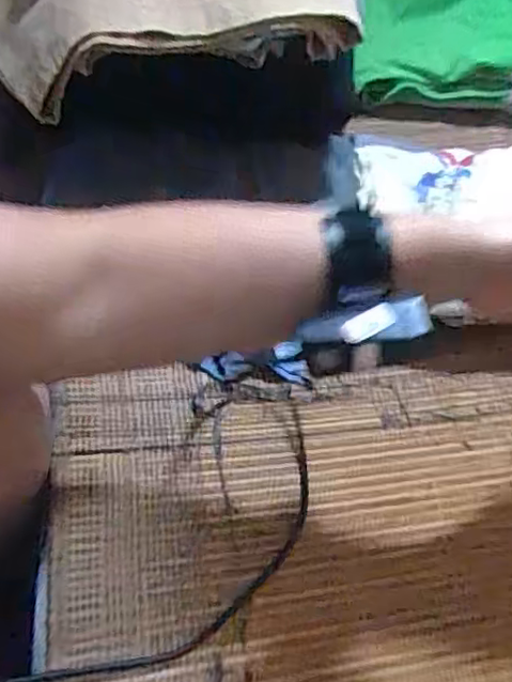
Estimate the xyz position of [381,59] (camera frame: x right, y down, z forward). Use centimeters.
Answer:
(13.2, -28.9, 69.2)

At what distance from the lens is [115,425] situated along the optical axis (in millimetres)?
500

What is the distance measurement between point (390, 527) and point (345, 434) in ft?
0.273

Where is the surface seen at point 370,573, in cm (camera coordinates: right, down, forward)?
(8.8, 17.8, 48.0)

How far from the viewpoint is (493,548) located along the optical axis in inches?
19.52

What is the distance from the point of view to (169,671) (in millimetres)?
424

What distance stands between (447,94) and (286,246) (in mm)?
443

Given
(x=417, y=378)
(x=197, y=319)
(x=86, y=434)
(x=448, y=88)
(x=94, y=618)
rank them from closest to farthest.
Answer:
(x=197, y=319) → (x=94, y=618) → (x=86, y=434) → (x=417, y=378) → (x=448, y=88)

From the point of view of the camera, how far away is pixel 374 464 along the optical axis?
0.523 m

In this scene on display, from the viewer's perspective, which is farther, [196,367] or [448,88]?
[448,88]

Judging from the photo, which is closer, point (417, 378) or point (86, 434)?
point (86, 434)

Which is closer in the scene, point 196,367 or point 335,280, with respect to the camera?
point 335,280

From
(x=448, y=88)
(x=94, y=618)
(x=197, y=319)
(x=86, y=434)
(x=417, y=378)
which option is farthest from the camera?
(x=448, y=88)

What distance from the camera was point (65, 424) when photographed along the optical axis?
489 mm

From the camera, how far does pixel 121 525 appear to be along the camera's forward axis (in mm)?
465

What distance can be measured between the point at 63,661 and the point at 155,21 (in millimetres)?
419

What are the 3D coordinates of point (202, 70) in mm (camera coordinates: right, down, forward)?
(-43, -230, 588)

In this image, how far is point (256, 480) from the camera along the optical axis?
50.3cm

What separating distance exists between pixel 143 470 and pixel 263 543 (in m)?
0.104

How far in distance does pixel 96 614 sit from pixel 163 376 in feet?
0.597

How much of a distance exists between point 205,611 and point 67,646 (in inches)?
3.56

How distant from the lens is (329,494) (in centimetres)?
50.7

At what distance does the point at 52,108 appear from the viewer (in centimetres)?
46.9
